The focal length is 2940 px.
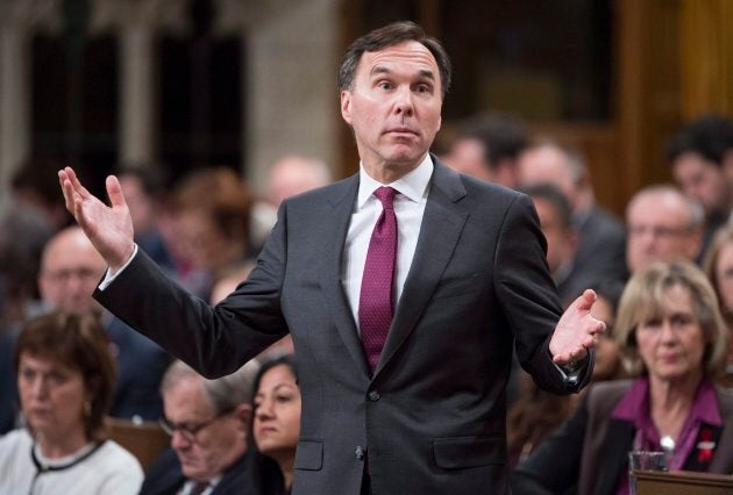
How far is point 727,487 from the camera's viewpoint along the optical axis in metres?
6.73

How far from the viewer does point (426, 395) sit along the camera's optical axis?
5992 mm

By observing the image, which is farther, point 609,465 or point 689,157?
point 689,157

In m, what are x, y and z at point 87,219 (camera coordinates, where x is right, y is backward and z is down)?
(-0.57, -6.00, -0.06)

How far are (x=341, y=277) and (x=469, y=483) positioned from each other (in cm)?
54

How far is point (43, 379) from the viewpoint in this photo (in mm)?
9091

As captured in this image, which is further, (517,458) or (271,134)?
(271,134)

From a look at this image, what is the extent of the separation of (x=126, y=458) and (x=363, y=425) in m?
3.07

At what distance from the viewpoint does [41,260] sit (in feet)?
41.9

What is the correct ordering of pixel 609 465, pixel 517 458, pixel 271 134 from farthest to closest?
pixel 271 134 > pixel 517 458 > pixel 609 465

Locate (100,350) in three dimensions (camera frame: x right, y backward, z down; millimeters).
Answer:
(-836, -9248, 324)

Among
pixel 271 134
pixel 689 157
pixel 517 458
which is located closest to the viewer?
pixel 517 458

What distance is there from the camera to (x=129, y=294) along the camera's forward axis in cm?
609

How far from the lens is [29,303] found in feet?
41.6

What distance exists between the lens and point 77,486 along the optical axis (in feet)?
29.1

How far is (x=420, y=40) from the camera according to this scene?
6284 millimetres

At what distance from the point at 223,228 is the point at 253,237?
0.52 metres

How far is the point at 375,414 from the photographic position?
5988 mm

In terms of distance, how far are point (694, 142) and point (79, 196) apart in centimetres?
764

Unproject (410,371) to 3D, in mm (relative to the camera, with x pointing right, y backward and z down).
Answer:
(89, -5974, 252)

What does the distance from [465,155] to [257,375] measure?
535cm

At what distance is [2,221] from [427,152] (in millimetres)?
7670

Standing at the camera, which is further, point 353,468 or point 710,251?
point 710,251
